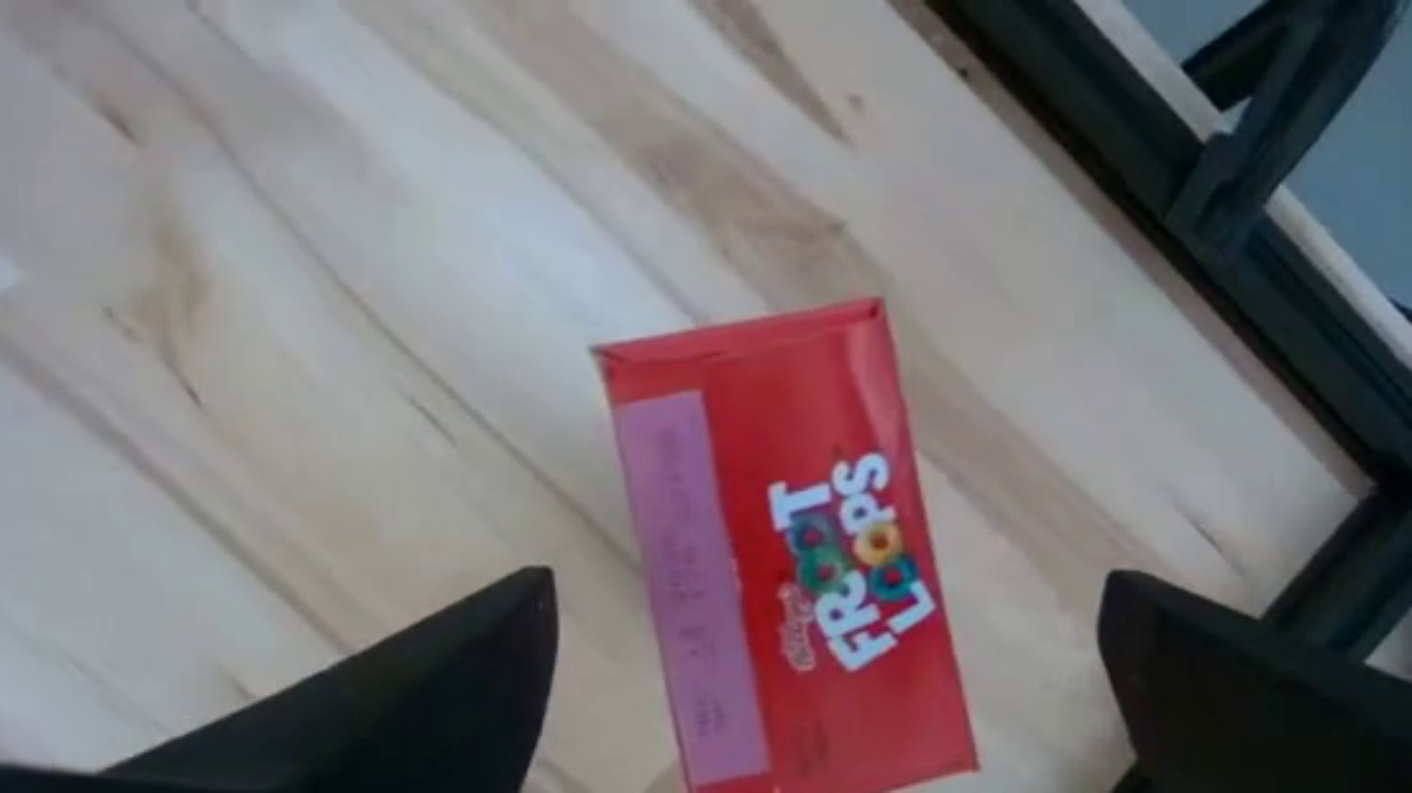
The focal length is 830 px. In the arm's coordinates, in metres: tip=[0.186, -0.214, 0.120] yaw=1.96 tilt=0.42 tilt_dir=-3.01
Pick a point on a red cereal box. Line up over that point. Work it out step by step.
Red cereal box: pixel (755, 405)
Spot straight below the gripper: (821, 597)
Offset right in the image: about -0.010 m
Offset up in the image: about 0.028 m
Image right, in the arm's axes = (cos(yaw), sin(yaw)) = (cos(1.96), sin(1.96)) = (-0.379, 0.925)
Image up, in the arm's axes = (-sin(yaw), cos(yaw)) = (-0.925, -0.379)
Move = offset right * image right + offset up * image up = -0.010 * (-0.379, 0.925) + 0.028 * (-0.925, -0.379) = (-0.022, -0.020) m
Goal = tip + move = (0.186, -0.214) + (-0.022, -0.020) = (0.164, -0.234) m
Distance to move = sqrt((-0.022)^2 + (-0.020)^2) = 0.030 m
Lined up before the move (within 0.02 m)? 0.030 >= 0.02, so no
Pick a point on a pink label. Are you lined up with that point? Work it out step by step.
Pink label: pixel (663, 443)
Spot straight below the gripper: (821, 597)
Offset right in the image: about -0.024 m
Offset up in the image: about 0.022 m
Image right, in the arm's axes = (cos(yaw), sin(yaw)) = (cos(1.96), sin(1.96)) = (-0.379, 0.925)
Image up, in the arm's axes = (-sin(yaw), cos(yaw)) = (-0.925, -0.379)
Move = offset right * image right + offset up * image up = -0.024 * (-0.379, 0.925) + 0.022 * (-0.925, -0.379) = (-0.011, -0.031) m
Goal = tip + move = (0.186, -0.214) + (-0.011, -0.031) = (0.175, -0.245) m
Distance to move = sqrt((-0.011)^2 + (-0.031)^2) = 0.033 m
Lined up (within 0.02 m)? 0.033 >= 0.02, so no
